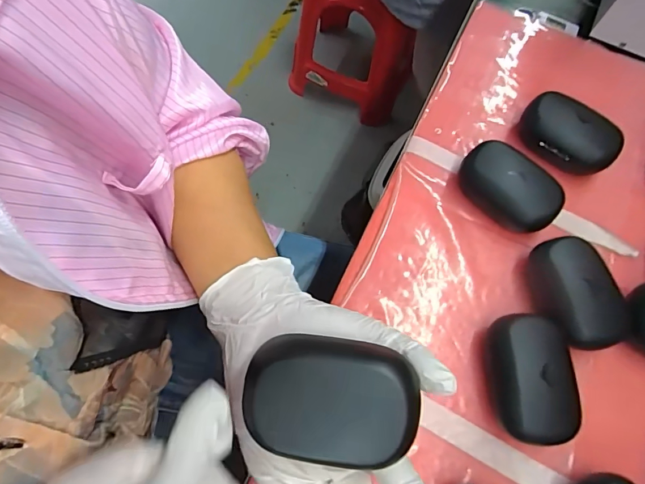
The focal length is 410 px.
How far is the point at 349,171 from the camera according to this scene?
1.313 meters

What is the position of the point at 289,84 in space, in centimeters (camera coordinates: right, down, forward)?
(-10.9, -52.9, 135.9)

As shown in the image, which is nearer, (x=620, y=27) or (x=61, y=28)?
(x=61, y=28)

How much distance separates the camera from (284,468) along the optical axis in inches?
8.09

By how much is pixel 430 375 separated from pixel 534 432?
0.402ft

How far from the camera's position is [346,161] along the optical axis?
1.324 meters

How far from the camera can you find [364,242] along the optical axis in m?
0.340

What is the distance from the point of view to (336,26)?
149.9 centimetres

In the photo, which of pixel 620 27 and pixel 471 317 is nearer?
pixel 471 317

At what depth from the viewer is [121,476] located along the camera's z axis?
0.169m

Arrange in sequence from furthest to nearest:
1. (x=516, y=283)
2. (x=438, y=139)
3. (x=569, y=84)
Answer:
(x=569, y=84)
(x=438, y=139)
(x=516, y=283)

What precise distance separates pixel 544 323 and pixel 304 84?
1211 millimetres

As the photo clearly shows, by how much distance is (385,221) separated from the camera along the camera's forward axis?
0.350 metres

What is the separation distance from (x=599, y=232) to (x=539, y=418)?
0.587 feet

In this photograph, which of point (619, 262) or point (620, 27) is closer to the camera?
point (619, 262)

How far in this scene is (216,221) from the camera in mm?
268

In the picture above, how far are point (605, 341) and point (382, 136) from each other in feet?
3.642

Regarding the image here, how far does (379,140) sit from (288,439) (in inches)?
48.35

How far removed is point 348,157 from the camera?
1.326m

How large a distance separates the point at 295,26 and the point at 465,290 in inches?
56.59

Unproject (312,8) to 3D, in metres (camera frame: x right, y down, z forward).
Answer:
(-0.028, -0.628, 1.088)

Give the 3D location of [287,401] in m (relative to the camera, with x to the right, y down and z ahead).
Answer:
(-0.017, 0.075, 0.191)

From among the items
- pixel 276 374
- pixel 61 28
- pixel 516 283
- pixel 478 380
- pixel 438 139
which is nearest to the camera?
pixel 61 28
